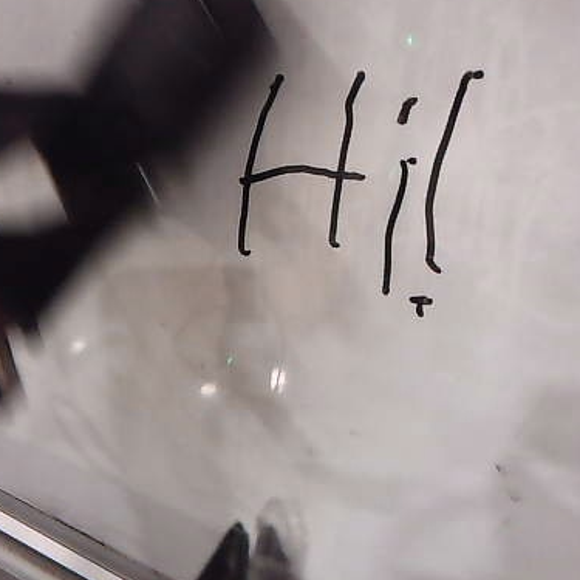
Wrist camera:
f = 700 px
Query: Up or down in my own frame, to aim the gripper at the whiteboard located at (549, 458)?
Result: Down
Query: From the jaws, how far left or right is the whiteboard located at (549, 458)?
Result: Right by 3.9 in
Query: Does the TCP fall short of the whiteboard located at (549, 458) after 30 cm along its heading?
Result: No
